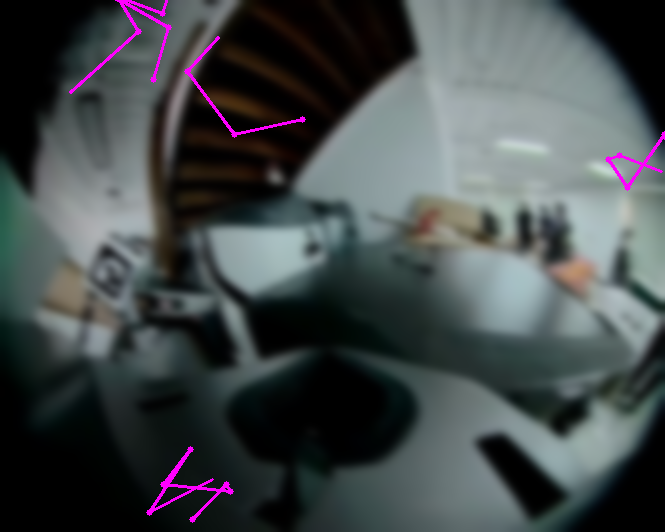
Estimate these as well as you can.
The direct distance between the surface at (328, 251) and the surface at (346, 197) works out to 28.8in.
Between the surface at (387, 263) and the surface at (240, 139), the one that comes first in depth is the surface at (387, 263).
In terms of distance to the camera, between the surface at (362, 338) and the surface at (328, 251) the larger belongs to the surface at (328, 251).
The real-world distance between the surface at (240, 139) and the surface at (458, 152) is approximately 189.0in.
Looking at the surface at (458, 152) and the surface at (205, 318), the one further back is the surface at (458, 152).
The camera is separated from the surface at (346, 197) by 59.3in.
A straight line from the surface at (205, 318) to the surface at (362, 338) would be 33.5in long.
